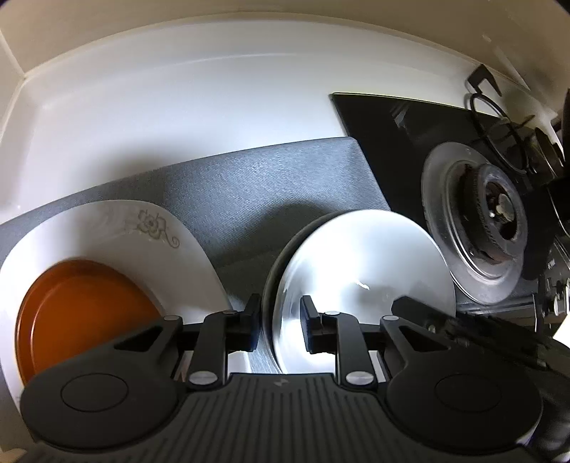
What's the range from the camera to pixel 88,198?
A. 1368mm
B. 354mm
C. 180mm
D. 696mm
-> C
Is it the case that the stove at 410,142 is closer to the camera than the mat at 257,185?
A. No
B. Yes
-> A
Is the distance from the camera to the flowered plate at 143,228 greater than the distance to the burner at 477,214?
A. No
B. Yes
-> A
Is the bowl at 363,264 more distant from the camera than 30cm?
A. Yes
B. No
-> B
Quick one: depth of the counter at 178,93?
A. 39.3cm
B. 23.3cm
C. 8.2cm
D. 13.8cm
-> B
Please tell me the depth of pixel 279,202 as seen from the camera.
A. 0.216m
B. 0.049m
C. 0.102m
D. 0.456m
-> A
